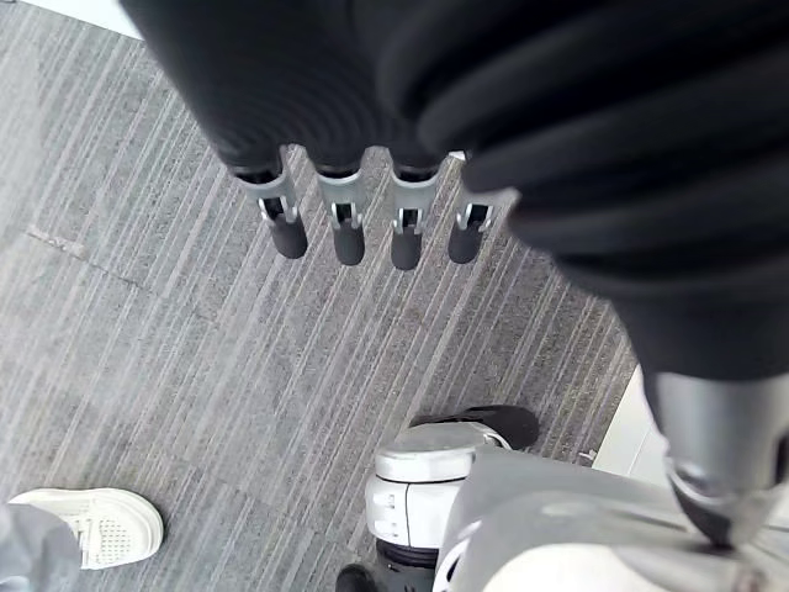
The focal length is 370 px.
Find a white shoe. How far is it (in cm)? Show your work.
Pixel: (116, 524)
Opposite edges: (86, 490), (86, 569)
Apparent size = 569 − 490 = 79 px
True size ≈ 11.7 cm
Distance = focal length × true size ÷ apparent size = 370 × 11.7 ÷ 79 = 54.8 cm
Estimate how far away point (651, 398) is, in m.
0.10
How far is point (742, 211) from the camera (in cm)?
6.1
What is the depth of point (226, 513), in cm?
61.2
